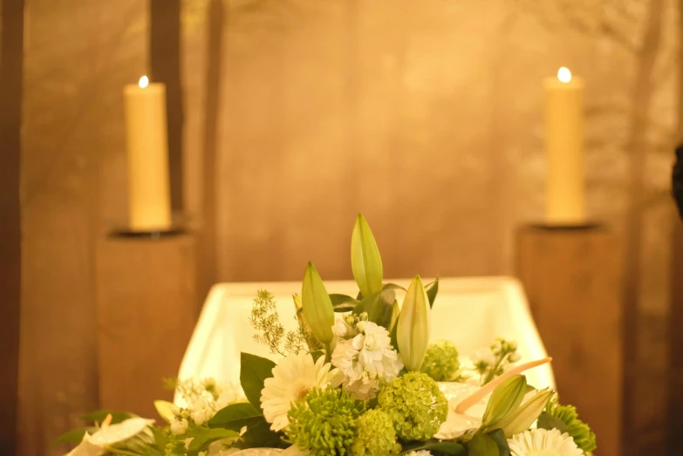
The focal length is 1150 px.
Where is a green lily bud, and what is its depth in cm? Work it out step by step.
Position in the image: (413, 326)
Opposite edges: (411, 370), (417, 275)
Apparent size = √((417 − 411)² + (370 − 275)²) = 95 px
Actual size ≈ 10.3 cm
Distance = focal length × actual size ÷ apparent size = 1150 × 10.3 ÷ 95 = 124.7 cm
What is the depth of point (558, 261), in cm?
273.8
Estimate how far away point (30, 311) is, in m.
3.349
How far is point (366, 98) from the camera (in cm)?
330.8
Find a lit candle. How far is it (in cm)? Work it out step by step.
Position in the image: (565, 149)
Opposite edges: (563, 67), (565, 224)
Apparent size = √((565 − 563)² + (224 − 67)²) = 157 px
Actual size ≈ 37.9 cm
Distance = focal length × actual size ÷ apparent size = 1150 × 37.9 ÷ 157 = 277.6 cm
